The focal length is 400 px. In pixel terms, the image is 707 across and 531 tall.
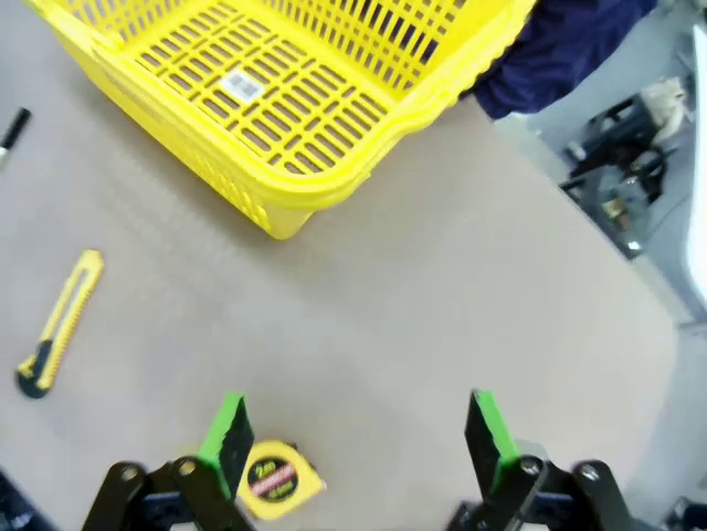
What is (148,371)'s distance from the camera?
0.952ft

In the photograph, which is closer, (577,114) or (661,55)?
(577,114)

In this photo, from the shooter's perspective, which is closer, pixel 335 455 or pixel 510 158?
pixel 335 455

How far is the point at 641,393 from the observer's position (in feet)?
1.274

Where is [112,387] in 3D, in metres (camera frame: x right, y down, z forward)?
(-0.199, 0.091, 0.280)

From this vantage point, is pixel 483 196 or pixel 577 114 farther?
pixel 577 114

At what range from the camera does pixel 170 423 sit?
0.286 m

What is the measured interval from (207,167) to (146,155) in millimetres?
111

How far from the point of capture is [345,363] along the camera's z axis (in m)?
0.325

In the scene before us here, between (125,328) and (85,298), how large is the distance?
0.146 feet

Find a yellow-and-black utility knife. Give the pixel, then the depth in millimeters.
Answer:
(61, 325), 271 millimeters

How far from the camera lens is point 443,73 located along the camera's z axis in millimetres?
171

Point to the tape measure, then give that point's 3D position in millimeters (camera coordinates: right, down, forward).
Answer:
[277,479], at (-58, 153, 274)

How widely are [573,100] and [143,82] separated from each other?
225.1 cm

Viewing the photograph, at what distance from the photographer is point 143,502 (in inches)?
3.15

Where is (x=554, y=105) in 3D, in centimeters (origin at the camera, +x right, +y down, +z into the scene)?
(101.0, -86.7, 173.5)

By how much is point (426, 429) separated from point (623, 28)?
552 millimetres

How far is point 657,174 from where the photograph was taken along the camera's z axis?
1213mm

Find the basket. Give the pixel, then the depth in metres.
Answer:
[266, 100], 0.351 metres

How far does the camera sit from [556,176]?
1633mm
